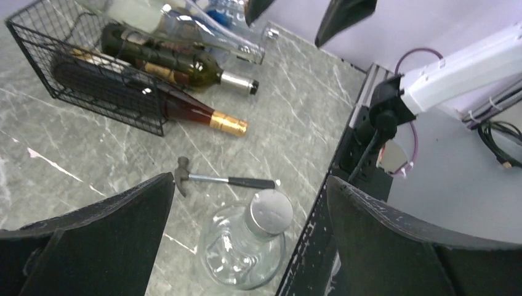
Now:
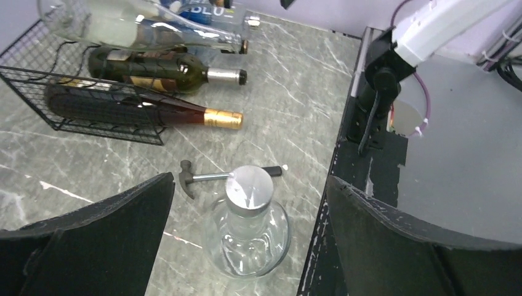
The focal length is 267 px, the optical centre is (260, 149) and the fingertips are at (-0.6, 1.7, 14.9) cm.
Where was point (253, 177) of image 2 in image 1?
[276, 203]
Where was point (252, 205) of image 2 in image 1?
[270, 228]
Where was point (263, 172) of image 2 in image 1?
[284, 201]
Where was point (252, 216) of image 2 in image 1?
[263, 237]
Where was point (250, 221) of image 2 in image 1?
[258, 240]
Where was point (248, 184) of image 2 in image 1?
[271, 209]
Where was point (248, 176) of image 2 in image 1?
[272, 202]
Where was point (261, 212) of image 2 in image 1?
[273, 236]
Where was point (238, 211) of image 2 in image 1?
[254, 229]
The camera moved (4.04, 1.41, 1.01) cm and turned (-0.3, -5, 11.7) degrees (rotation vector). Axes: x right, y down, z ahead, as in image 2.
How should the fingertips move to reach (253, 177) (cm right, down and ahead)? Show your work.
Same point in image 1: (276, 203)
Lens distortion: small
Without the rotation = (276, 203) rotated by (0.3, 5, -11.7) degrees = (310, 195)
Shift in x = 310 - 253 = 57 px
Pixels from centre = 310 - 260 = 50 px
Depth = (focal length * move right - pixels from centre * move ahead) / shift = (267 * 4.04 - 50 * 1.01) / 57 = (1078.68 - 50.5) / 57 = 1028.18 / 57 = 18.0 cm
Right of the camera = (x - centre x) * depth / focal length = (253 - 260) * 18.0 / 267 = -0.5 cm
Down from the camera = (y - centre y) * depth / focal length = (177 - 149) * 18.0 / 267 = 1.9 cm
Offset = (right, down, depth) - fingertips = (-0.5, 1.9, 18.0) - (-0.6, 1.7, 14.9) = (0.1, 0.2, 3.1) cm
Between the fingers? no
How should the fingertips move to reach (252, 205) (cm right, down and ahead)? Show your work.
Same point in image 1: (270, 228)
Lens distortion: small
Without the rotation = (270, 228) rotated by (0.3, 5, -11.7) degrees = (309, 221)
Shift in x = 309 - 252 = 57 px
Pixels from centre = 309 - 260 = 49 px
Depth = (focal length * move right - pixels from centre * move ahead) / shift = (267 * 4.04 - 49 * 1.01) / 57 = (1078.68 - 49.49) / 57 = 1029.19 / 57 = 18.1 cm
Right of the camera = (x - centre x) * depth / focal length = (252 - 260) * 18.1 / 267 = -0.5 cm
Down from the camera = (y - centre y) * depth / focal length = (205 - 149) * 18.1 / 267 = 3.8 cm
Offset = (right, down, depth) - fingertips = (-0.5, 3.8, 18.1) - (-0.6, 1.7, 14.9) = (0.1, 2.1, 3.2) cm
Between the fingers? no
